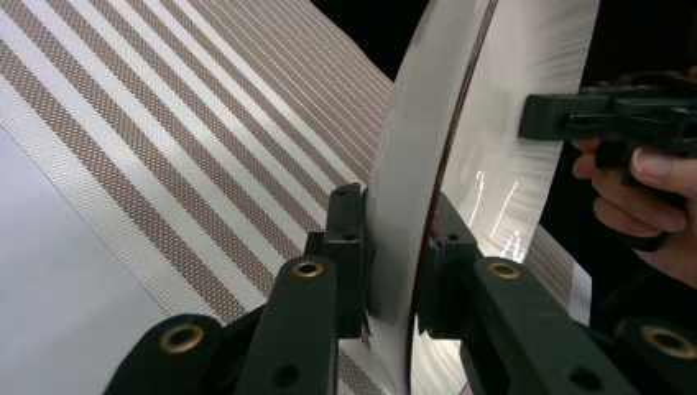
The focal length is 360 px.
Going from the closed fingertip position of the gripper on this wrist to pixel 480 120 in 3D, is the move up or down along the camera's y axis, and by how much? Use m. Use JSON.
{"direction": "up", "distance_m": 0.049}

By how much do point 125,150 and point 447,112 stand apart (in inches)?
6.91

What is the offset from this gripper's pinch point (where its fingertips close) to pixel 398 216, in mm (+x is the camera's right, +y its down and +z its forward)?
(1, -4, -39)

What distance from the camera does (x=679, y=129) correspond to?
0.174 metres

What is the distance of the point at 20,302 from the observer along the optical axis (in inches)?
5.09

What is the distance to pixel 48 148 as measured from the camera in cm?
16.3

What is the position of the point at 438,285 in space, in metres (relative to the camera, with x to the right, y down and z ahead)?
(0.019, 0.019, 0.077)

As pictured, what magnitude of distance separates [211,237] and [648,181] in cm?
23.2

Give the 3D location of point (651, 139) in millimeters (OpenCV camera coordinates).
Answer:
(156, -30, 183)

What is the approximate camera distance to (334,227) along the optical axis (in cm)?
8.3

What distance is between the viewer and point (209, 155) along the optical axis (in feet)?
0.673

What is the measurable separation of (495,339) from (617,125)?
178 millimetres

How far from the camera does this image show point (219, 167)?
0.668 ft

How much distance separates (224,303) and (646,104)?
0.753 feet

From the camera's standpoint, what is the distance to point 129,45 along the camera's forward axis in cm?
22.0

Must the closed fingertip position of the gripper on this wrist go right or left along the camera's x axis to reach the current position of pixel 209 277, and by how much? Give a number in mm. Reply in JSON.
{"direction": "left", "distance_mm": 75}

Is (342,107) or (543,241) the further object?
(543,241)

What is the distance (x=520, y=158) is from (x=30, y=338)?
0.799ft

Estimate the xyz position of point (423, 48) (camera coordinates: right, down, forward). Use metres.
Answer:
(0.015, -0.031, 0.073)

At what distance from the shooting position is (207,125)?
8.51 inches

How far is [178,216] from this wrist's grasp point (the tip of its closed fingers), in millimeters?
113

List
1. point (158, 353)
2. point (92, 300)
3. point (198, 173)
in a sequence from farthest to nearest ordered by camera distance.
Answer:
point (198, 173)
point (92, 300)
point (158, 353)

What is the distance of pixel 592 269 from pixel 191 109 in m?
0.409

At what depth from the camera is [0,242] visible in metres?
0.136

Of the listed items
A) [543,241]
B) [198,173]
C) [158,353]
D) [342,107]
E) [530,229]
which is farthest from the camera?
[543,241]

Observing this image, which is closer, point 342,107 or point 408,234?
point 408,234

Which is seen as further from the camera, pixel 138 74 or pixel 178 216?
pixel 138 74
